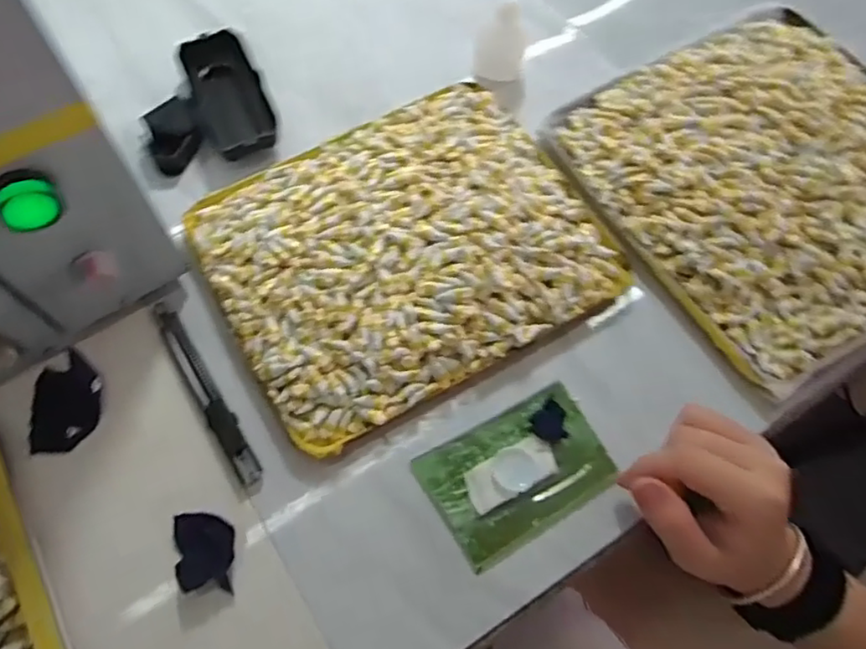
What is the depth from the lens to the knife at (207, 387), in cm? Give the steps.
Edges: (157, 304), (256, 483)
Actual size parallel to the image plane ≈ 12.9 cm
Size in the image = √((256 − 157)² + (483 − 304)²) = 205 px
Focal length ≈ 620 px
Distance from the camera = focal length × actual size / size in the image = 620 × 12.9 / 205 = 39.0 cm
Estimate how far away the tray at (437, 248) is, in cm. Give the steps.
Edges: (237, 343), (556, 167)
Actual size parallel to the image plane ≈ 23.8 cm
Size in the image = √((556 − 237)² + (343 − 167)²) = 364 px
Distance from the camera = focal length × actual size / size in the image = 620 × 23.8 / 364 = 40.5 cm
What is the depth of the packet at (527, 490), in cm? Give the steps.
Edges: (441, 517), (589, 423)
Actual size parallel to the image plane ≈ 10.1 cm
Size in the image = √((589 − 441)² + (517 − 423)²) = 175 px
Distance from the camera = focal length × actual size / size in the image = 620 × 10.1 / 175 = 35.8 cm
